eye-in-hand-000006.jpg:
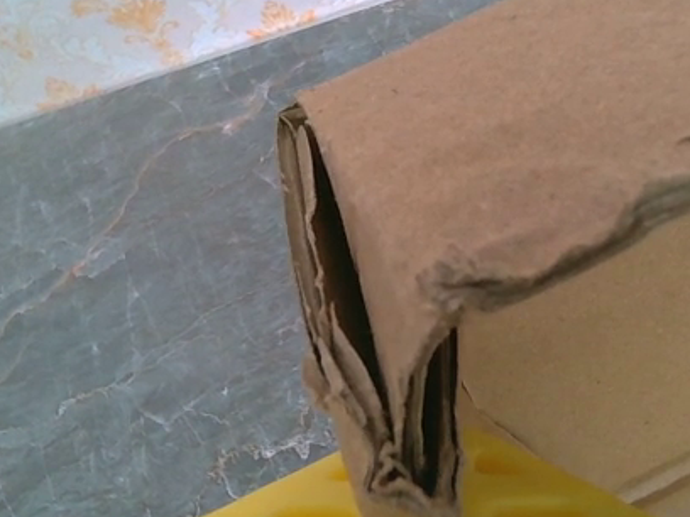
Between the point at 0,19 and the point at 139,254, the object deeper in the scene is the point at 0,19.
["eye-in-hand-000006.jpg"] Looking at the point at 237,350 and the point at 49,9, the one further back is the point at 49,9.
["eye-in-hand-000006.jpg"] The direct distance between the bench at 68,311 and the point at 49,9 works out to 0.169 m.
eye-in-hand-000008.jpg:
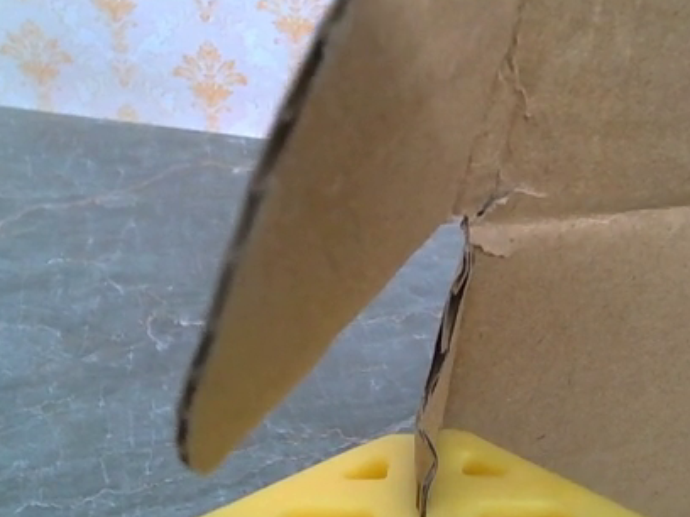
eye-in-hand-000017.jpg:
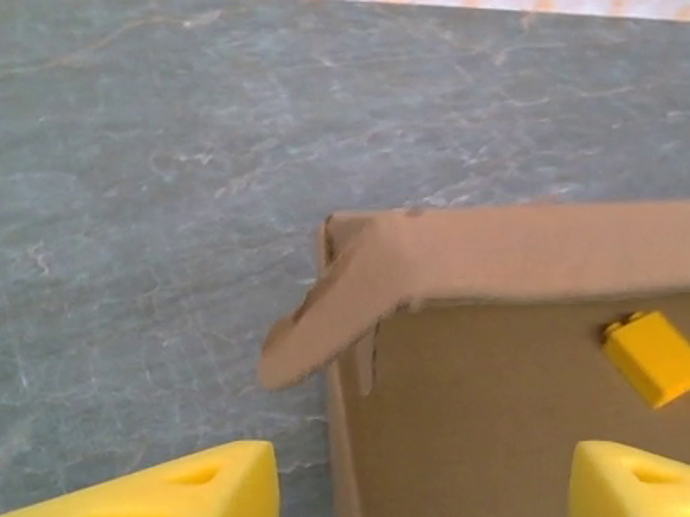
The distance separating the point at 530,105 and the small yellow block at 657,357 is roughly 0.229 m.
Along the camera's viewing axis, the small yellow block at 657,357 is 0.307 m out.
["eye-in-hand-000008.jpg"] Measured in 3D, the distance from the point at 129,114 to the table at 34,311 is 0.255 m.
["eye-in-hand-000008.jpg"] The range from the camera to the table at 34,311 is 0.369 m.
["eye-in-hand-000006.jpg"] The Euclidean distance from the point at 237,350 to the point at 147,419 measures 0.043 m.
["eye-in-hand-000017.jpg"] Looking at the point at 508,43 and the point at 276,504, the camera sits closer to the point at 276,504.
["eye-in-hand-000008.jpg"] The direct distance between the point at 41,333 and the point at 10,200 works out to 0.138 m.
